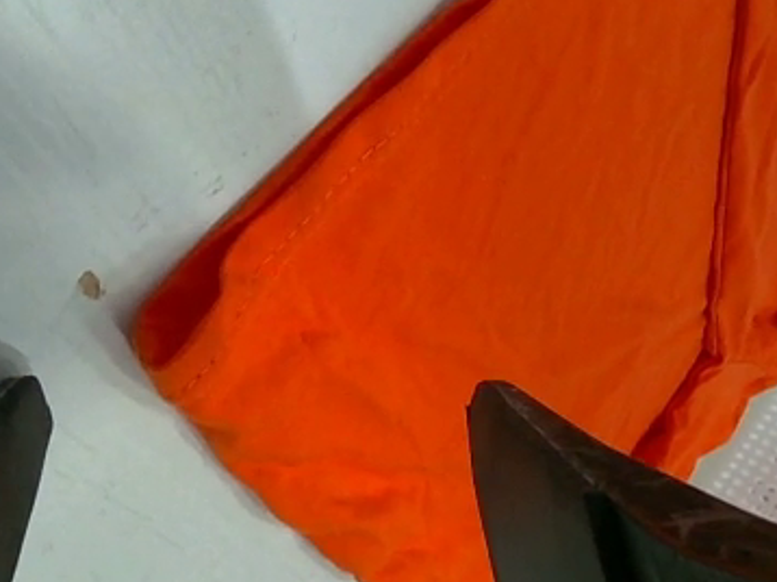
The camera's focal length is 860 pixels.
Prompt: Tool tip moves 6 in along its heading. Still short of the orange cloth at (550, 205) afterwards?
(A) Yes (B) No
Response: B

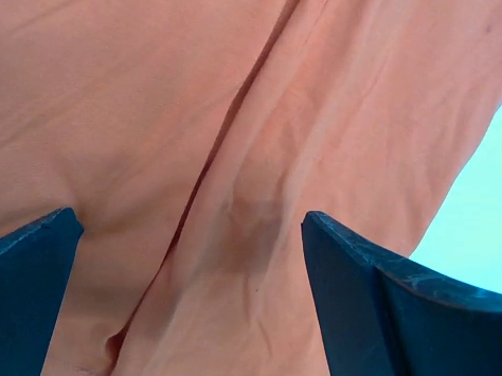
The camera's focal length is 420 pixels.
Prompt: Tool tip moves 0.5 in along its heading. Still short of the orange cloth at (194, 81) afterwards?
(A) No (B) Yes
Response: B

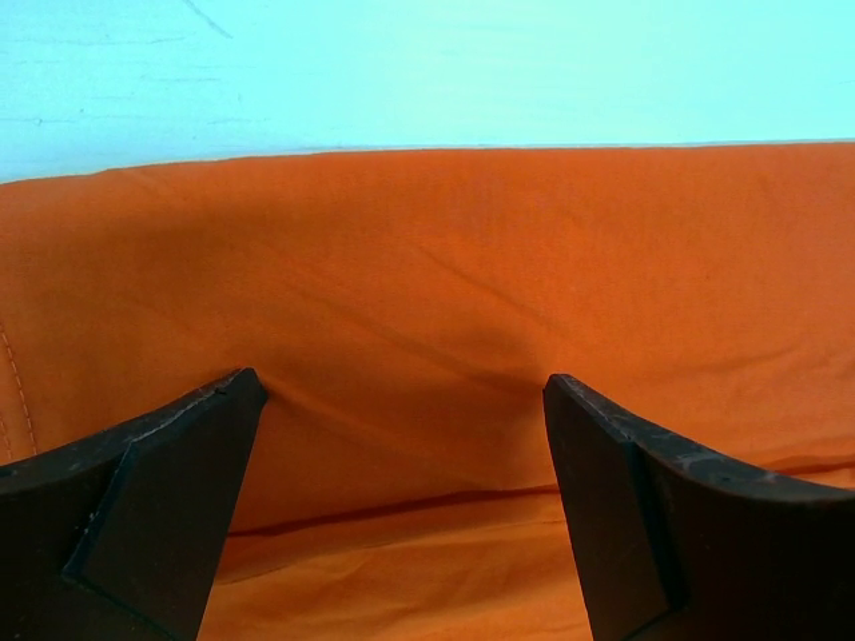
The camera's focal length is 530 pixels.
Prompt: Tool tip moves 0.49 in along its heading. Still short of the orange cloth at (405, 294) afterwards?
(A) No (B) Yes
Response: B

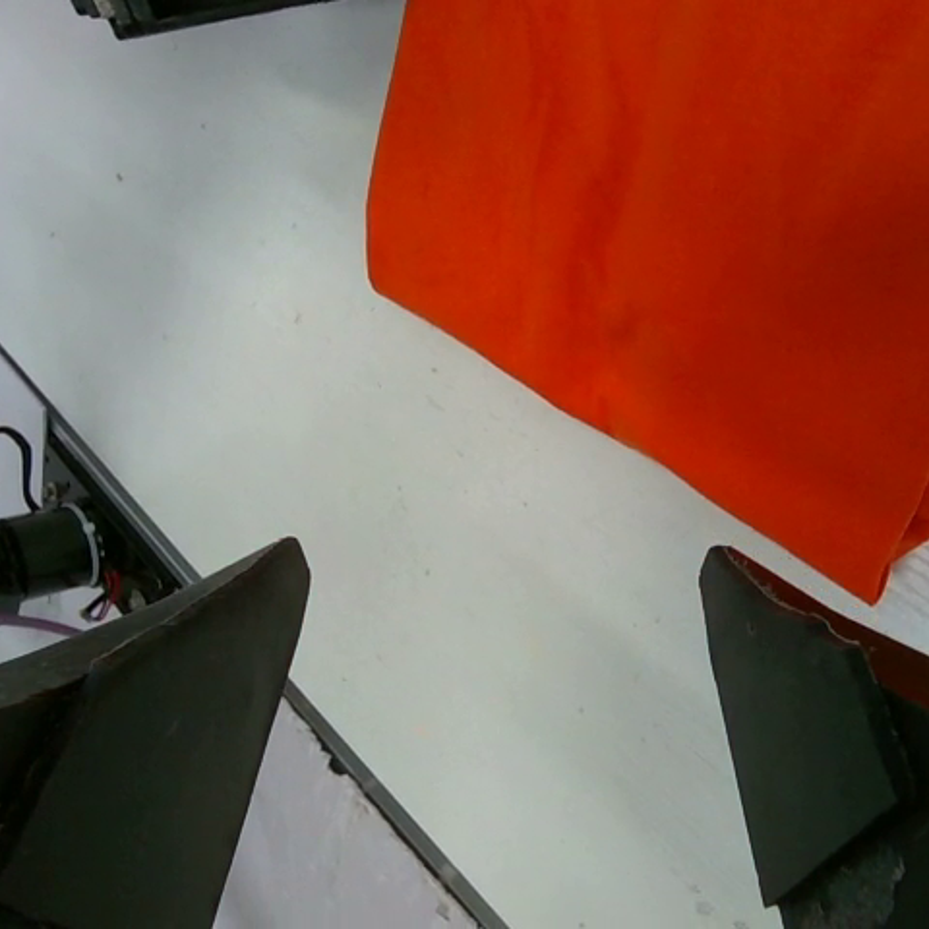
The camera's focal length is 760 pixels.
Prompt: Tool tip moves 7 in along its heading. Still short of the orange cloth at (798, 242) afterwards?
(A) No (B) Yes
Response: A

